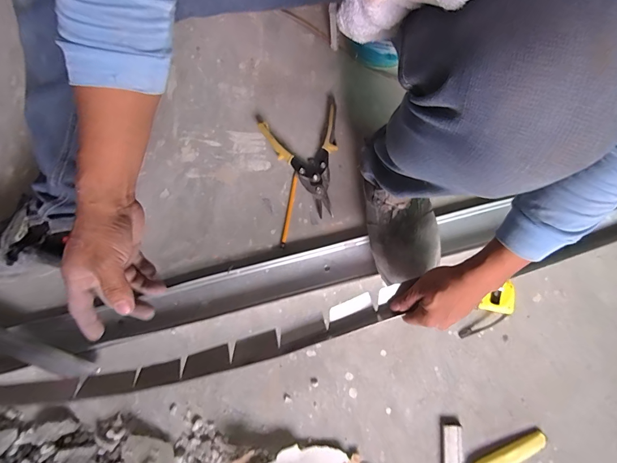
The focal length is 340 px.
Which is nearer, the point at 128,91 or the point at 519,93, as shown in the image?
the point at 519,93

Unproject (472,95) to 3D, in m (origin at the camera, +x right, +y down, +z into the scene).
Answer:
(0.098, -0.081, 0.189)

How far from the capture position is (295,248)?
2.244 feet

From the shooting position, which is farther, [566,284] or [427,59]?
[566,284]

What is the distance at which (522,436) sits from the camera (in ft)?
2.004

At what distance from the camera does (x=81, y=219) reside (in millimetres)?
382

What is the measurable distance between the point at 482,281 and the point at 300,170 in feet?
1.278

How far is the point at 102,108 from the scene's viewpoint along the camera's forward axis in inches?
13.85

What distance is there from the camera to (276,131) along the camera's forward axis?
0.710m

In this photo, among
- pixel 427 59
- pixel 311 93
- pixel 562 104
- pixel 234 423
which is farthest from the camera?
pixel 311 93

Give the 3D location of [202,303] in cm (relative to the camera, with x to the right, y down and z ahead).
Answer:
(-20.0, 13.5, 69.6)

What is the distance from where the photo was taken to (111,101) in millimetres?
351

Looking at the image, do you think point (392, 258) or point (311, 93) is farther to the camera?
point (311, 93)

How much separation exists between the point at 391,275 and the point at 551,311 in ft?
1.096

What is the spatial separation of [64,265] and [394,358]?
0.532m

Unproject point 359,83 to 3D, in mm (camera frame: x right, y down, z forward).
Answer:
(115, -330, 727)

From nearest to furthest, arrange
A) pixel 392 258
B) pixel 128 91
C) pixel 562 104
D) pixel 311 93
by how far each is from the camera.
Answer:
pixel 562 104, pixel 128 91, pixel 392 258, pixel 311 93

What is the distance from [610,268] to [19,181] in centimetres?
121.1

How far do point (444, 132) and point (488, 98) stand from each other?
53mm

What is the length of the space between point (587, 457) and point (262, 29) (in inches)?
41.56

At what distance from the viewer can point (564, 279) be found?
643 mm

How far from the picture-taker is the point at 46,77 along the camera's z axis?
46.5 centimetres

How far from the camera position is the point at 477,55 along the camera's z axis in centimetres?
18.2
